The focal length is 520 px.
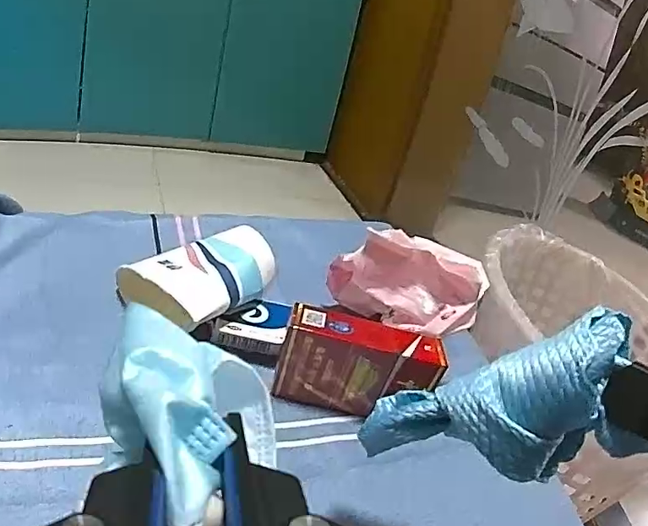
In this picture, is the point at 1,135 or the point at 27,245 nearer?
the point at 27,245

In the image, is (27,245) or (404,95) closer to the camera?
(27,245)

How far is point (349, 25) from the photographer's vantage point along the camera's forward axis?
158.7cm

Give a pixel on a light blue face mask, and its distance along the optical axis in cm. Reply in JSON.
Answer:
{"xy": [158, 388], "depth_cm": 10.3}

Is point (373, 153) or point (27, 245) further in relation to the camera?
point (373, 153)

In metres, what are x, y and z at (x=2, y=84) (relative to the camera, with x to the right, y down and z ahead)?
(-0.924, -0.565, 1.277)

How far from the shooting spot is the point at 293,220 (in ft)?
1.595

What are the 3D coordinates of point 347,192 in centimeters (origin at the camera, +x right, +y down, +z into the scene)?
(8.2, -23.2, 170.4)

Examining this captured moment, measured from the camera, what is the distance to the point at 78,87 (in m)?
1.384

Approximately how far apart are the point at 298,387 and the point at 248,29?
4.730 feet

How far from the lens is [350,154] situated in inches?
66.97

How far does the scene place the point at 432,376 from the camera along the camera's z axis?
279 millimetres

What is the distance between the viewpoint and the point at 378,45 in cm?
153.5

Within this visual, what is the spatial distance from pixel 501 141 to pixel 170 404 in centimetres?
110.2

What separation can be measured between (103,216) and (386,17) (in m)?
1.349

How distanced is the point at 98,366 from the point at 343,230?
0.928 ft

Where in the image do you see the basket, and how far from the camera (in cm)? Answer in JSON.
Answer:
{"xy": [576, 300], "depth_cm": 53.7}

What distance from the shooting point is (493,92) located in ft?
3.567

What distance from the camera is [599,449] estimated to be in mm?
327
